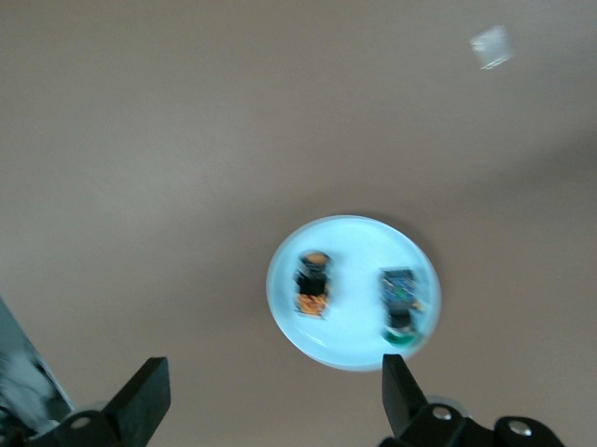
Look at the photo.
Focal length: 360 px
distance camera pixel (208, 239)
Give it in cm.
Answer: 42.9 centimetres.
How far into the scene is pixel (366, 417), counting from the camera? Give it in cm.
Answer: 45.6 centimetres.
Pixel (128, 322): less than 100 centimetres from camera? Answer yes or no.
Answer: Yes.
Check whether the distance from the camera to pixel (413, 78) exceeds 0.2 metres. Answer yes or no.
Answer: Yes.
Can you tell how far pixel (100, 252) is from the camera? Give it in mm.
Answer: 463 millimetres.
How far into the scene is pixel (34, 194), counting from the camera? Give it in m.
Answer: 0.458 metres.
